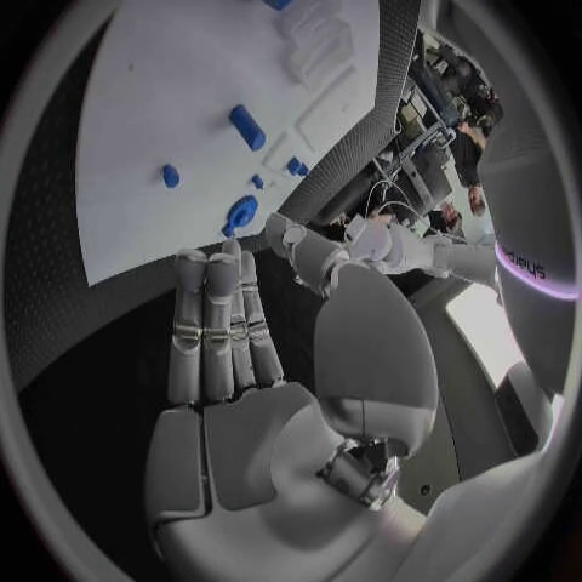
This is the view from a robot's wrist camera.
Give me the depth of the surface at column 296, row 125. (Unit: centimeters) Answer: The camera is 18 centimeters from the surface at column 296, row 125.
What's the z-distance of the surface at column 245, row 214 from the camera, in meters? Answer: It's roughly 0.26 meters from the lens.
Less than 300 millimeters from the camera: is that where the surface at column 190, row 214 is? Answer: yep
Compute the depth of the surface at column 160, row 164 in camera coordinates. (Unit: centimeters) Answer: 10 centimeters, roughly.
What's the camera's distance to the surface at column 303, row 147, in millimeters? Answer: Roughly 233 millimeters from the viewpoint.
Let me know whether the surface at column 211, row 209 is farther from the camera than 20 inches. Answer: nope
